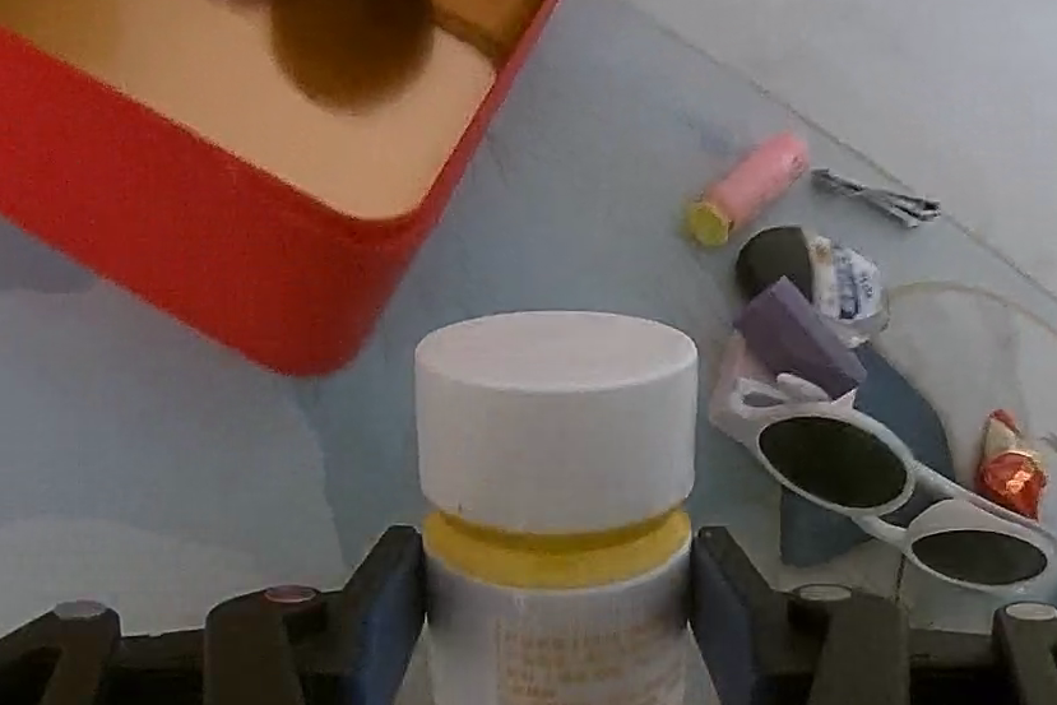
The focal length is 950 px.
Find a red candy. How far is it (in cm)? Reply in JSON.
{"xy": [1014, 473], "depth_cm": 28.3}
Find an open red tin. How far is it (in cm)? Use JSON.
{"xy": [83, 110], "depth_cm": 16.2}
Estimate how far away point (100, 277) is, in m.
0.21
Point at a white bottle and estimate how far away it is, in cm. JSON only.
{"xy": [555, 492], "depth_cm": 12.2}
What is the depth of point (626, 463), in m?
0.12
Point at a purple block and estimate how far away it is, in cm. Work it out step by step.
Position in the image: (797, 339)
Edges: (767, 377), (827, 323)
Size in the image = sqrt((827 - 767)**2 + (377 - 323)**2) = 81 px
Real size ~ 2.3 cm
Depth = focal length * real size / size in the image = 950 * 2.3 / 81 = 27.0 cm
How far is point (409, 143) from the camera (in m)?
0.26
